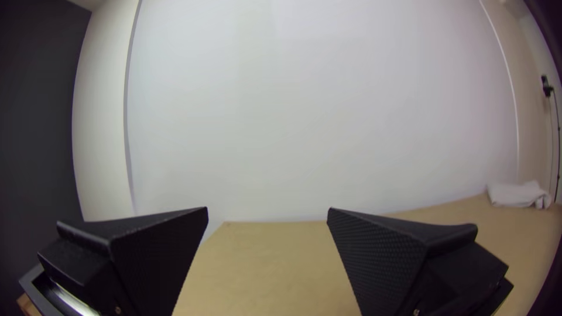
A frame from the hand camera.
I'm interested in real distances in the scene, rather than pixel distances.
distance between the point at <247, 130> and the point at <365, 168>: 13.8 in
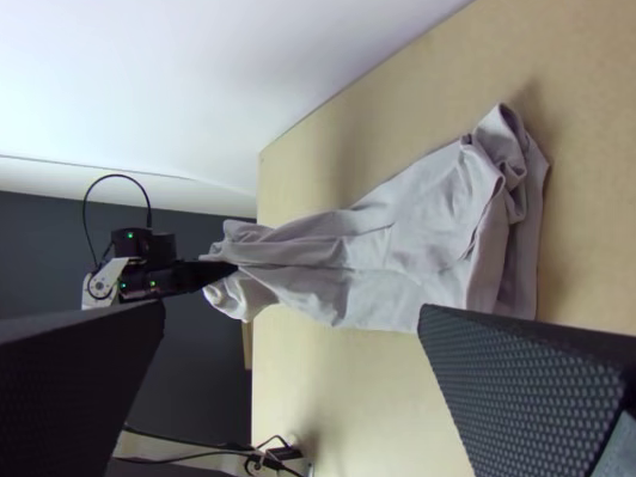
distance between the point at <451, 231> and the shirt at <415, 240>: 2.5 in
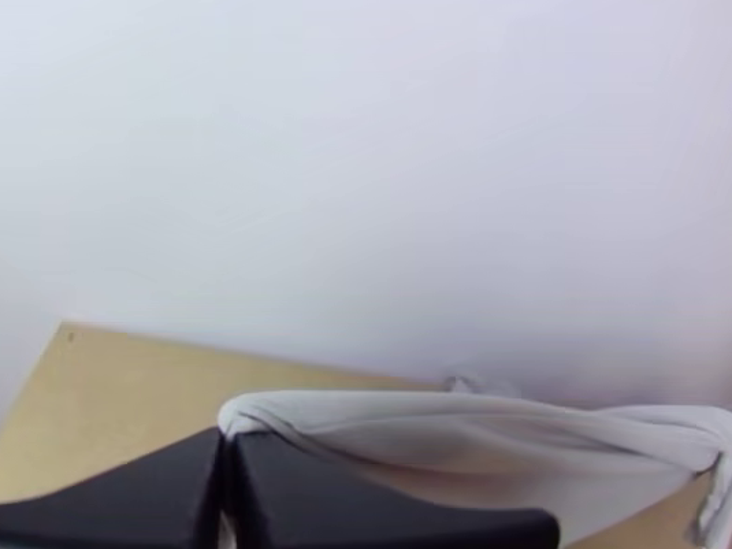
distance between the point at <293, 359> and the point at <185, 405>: 6.3 in
